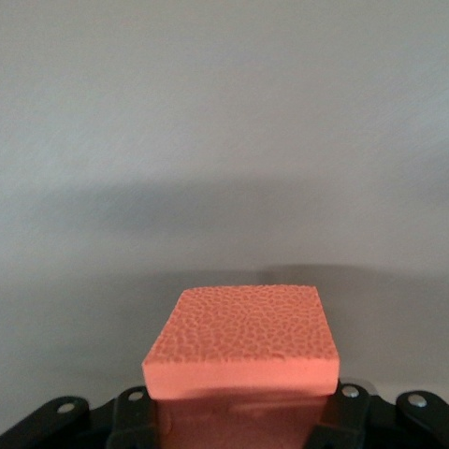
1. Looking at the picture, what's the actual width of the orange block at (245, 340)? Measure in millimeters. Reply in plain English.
From the image, the width of the orange block at (245, 340) is estimated at 59 millimeters.
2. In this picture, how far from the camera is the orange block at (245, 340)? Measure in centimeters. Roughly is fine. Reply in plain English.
In this image, the depth of the orange block at (245, 340) is roughly 12 centimeters.
